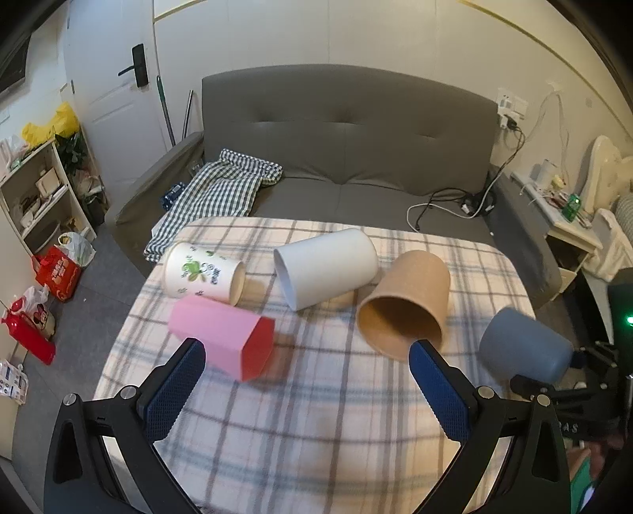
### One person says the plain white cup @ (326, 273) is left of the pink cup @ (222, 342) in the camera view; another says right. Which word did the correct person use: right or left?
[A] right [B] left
A

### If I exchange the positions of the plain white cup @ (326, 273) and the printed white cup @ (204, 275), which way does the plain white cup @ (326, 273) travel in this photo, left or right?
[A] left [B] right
A

